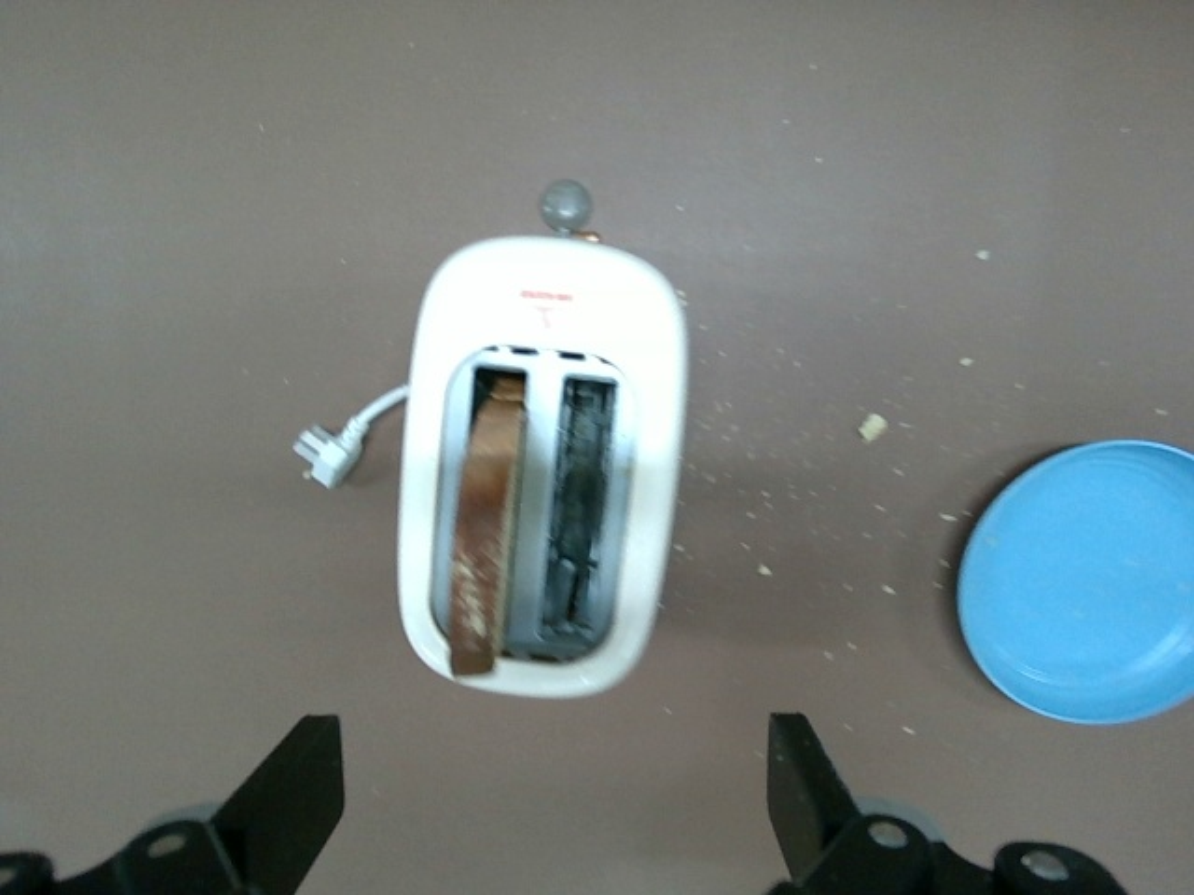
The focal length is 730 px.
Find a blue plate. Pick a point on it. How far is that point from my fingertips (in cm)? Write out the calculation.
Where the fingertips would meet: pixel (557, 728), depth ≈ 16.4 cm
Blue plate: pixel (1075, 586), depth ≈ 49.6 cm
Ahead = object depth - fingertip depth = 49.6 - 16.4 = 33.2 cm
Right of the fingertips ≈ 33.7 cm
Down from the fingertips ≈ 2.8 cm
Total distance = √(ahead² + right² + down²) = √(33.2² + 33.7² + 2.8²) = 47.4 cm
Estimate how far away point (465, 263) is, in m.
0.319
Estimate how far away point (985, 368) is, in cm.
47.7
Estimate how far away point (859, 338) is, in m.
0.476
